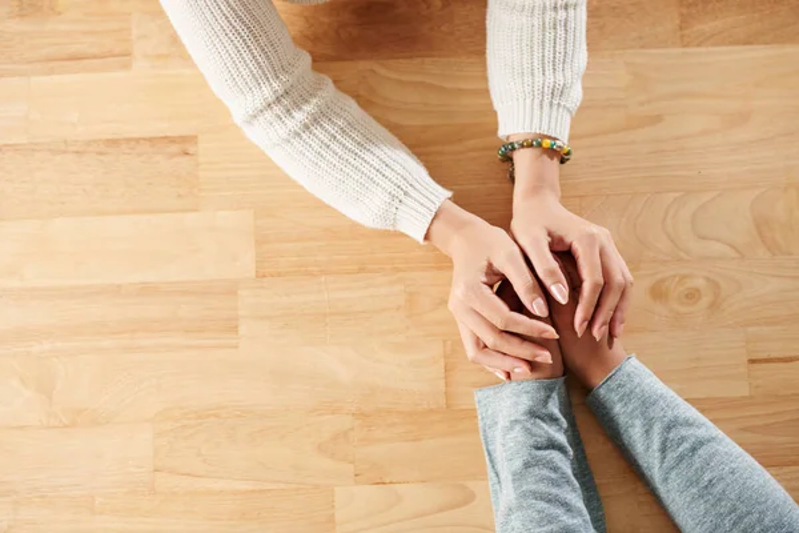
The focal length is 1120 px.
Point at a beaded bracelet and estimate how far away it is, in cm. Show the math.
Position in the image: (533, 144)
Opposite edges: (497, 153), (570, 147)
Span in the image = √((570 - 497)² + (153 - 147)²) = 73 px
Real span ≈ 7.0 cm
Depth = focal length × real span / span in the image = 1120 × 7.0 / 73 = 107.4 cm
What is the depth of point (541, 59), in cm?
103.1
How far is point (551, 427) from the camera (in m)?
1.049
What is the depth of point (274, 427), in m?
1.099
